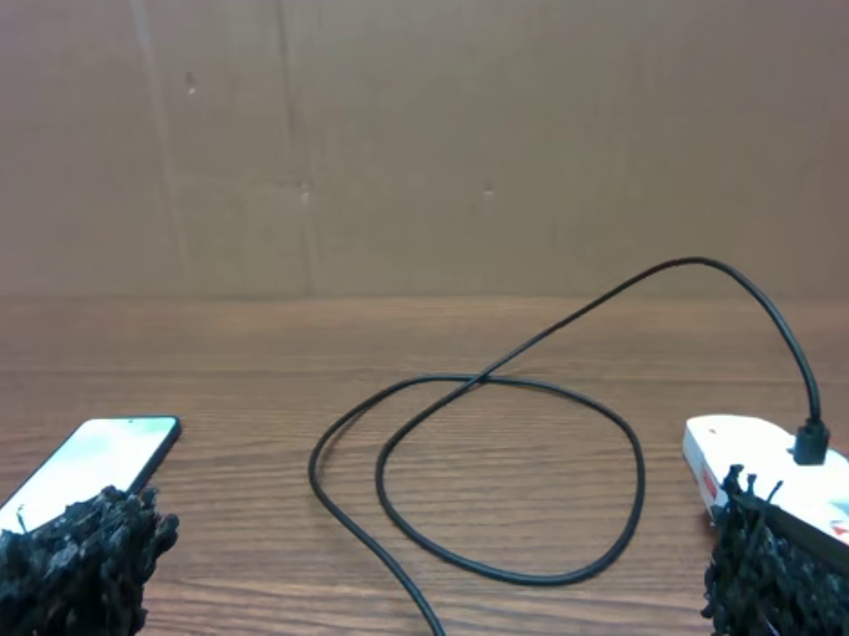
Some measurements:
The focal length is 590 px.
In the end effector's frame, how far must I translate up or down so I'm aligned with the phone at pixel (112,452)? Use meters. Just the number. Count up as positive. -0.186
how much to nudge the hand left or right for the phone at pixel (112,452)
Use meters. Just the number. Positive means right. -0.226
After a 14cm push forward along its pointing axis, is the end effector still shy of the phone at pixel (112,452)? yes
